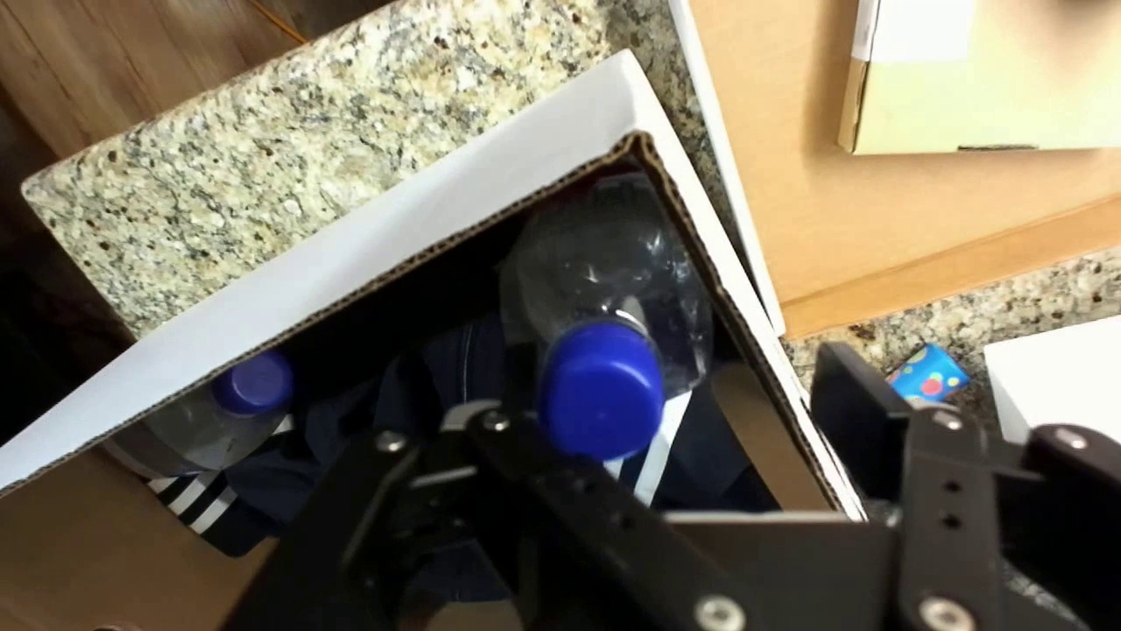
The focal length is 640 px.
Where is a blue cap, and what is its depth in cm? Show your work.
Position in the image: (250, 388)
Endpoints: (218, 404), (291, 370)
Size in the image = sqrt((291 - 218)^2 + (404 - 370)^2) = 81 px
Actual size: about 3.4 cm
Distance = focal length * actual size / size in the image = 640 * 3.4 / 81 = 26.9 cm
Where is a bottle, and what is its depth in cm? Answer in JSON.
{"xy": [215, 423], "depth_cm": 30.0}
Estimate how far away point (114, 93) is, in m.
1.271
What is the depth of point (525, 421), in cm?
12.2
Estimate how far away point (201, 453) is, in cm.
30.6
